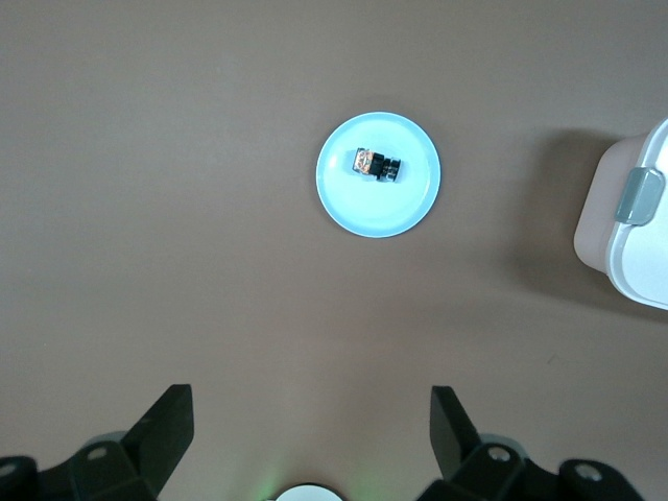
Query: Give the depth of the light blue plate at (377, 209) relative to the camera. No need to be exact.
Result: Around 63cm.
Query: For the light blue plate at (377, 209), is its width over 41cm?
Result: no
